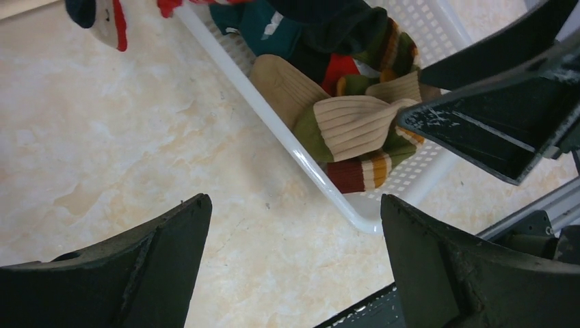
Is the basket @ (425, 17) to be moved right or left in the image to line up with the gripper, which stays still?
left
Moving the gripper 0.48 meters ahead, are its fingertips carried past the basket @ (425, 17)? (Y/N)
Y
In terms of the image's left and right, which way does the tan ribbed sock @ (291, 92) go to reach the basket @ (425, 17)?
right
